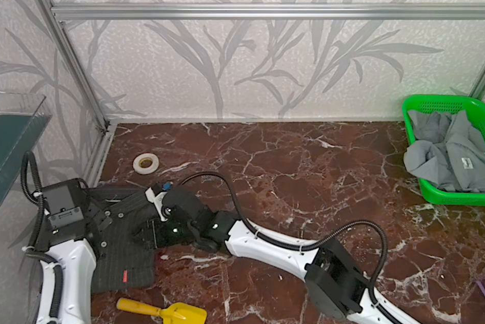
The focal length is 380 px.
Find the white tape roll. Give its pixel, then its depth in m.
(147, 163), 1.142 m
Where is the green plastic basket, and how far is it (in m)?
(457, 157), 1.048 m
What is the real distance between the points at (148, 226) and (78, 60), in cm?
57.2
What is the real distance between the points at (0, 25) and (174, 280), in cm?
68.8
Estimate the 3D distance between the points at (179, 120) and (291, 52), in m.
0.439
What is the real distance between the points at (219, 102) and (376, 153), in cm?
53.1
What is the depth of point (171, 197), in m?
0.765
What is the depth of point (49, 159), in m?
1.008
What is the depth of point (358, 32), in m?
1.050
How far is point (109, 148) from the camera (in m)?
1.192
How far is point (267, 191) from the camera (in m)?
1.074
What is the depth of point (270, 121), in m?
1.259
